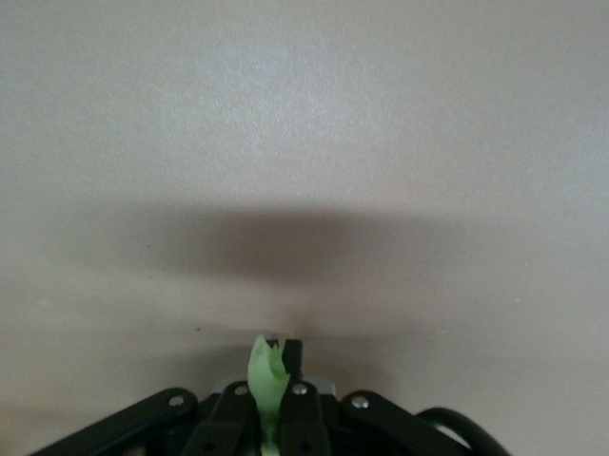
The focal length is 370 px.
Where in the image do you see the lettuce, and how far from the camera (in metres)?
(268,381), 0.124 metres

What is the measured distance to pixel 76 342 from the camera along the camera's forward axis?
0.533 ft

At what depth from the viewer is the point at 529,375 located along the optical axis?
176 mm

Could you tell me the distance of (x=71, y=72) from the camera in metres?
0.15

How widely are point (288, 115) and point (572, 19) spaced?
124 millimetres

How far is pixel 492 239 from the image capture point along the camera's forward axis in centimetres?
16.4

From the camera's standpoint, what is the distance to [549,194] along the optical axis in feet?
0.53

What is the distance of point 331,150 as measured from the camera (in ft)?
0.51

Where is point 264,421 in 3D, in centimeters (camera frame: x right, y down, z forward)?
(-1.4, 6.3, 12.0)

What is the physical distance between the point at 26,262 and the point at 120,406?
0.08m

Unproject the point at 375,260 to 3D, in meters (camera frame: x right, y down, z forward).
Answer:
(0.030, 0.014, 0.163)

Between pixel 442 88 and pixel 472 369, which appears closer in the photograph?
pixel 442 88

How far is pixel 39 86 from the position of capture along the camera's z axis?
14.6 cm

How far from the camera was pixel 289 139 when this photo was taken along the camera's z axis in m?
0.15

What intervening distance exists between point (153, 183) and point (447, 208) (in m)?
0.13

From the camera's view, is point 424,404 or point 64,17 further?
point 424,404
